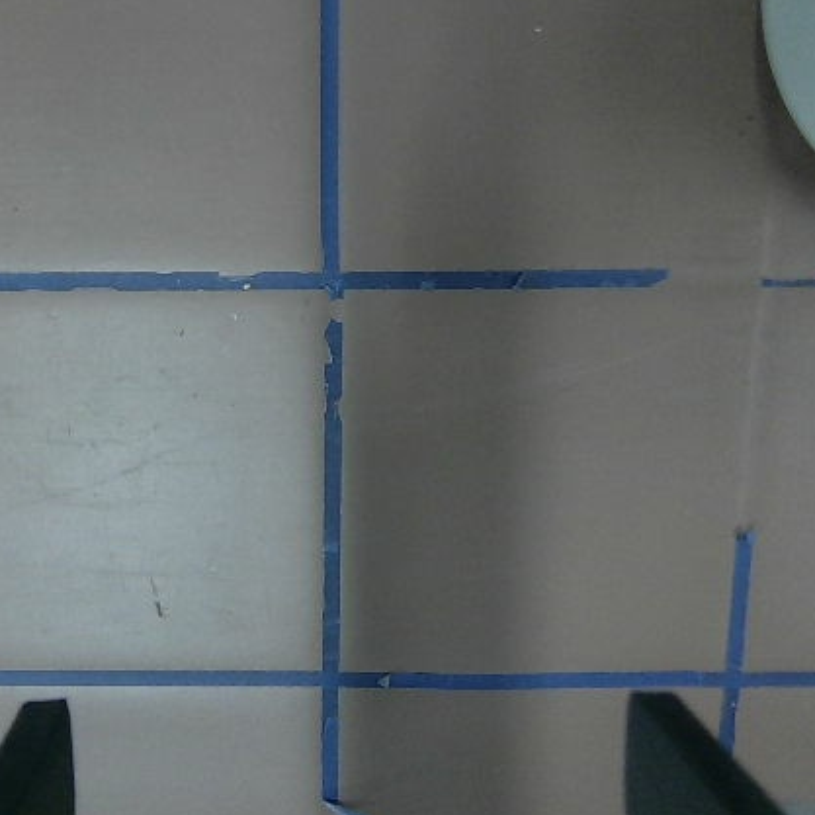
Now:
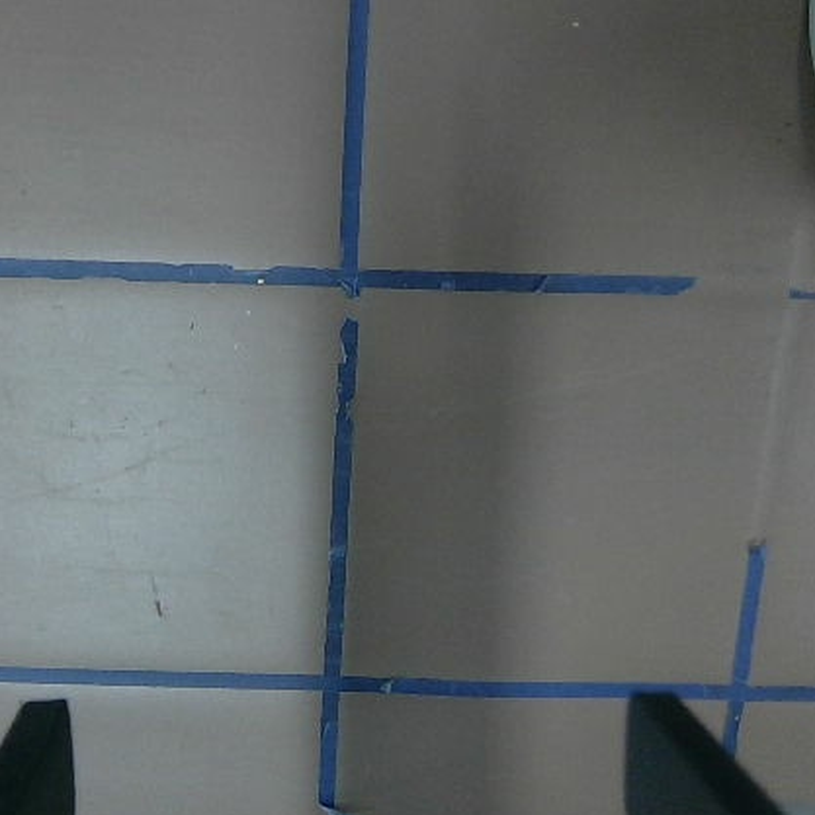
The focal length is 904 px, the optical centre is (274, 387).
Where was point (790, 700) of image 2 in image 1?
[784, 685]
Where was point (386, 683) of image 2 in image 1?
[383, 677]
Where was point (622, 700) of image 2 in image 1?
[620, 695]
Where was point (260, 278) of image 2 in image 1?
[246, 283]
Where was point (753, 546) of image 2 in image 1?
[740, 532]
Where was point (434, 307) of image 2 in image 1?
[415, 306]
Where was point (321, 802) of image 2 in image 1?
[324, 798]
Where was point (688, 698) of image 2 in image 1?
[685, 690]
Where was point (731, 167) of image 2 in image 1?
[698, 161]
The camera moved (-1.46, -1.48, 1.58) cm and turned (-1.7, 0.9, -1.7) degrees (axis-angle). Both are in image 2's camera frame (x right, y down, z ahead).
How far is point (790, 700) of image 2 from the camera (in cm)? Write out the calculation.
Match in image 1: (784, 685)
Lens distortion: small
With the camera's turn undone = (784, 685) rotated by (1.7, -0.9, 1.7) degrees = (752, 668)
Shift in x = 752 − 790 = -38 px
Pixels from centre = 752 − 274 = 478 px
Depth = (focal length × move right − pixels from centre × move ahead) / shift = (904 × (-1.46) − 478 × 1.58) / (-38) = (-1319.84 − 755.24) / (-38) = -2075.08 / (-38) = 54.6 cm
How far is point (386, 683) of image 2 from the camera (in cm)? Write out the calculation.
Match in image 1: (383, 677)
Lens distortion: small
With the camera's turn undone = (383, 677) rotated by (1.7, -0.9, 1.7) degrees = (360, 650)
Shift in y = 650 − 683 = -33 px
Pixels from centre = 650 − 387 = 263 px
Depth = (focal length × move down − pixels from centre × move ahead) / shift = (904 × (-1.48) − 263 × 1.58) / (-33) = (-1337.92 − 415.54) / (-33) = -1753.46 / (-33) = 53.1 cm
